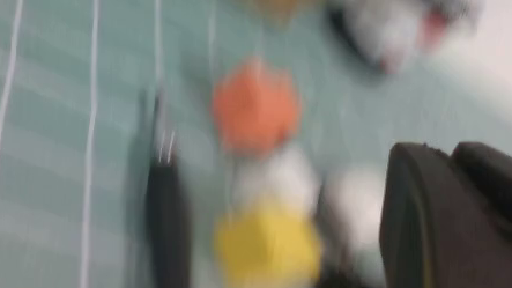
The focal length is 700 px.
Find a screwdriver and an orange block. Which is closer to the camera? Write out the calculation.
Screwdriver: at (167, 222), depth ≈ 33.1 cm
Orange block: at (254, 103), depth ≈ 40.2 cm
Compare the depths: 33.1 < 40.2
Closer to the camera: screwdriver
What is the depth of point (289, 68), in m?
0.538
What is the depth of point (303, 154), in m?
0.481
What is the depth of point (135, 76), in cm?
40.5
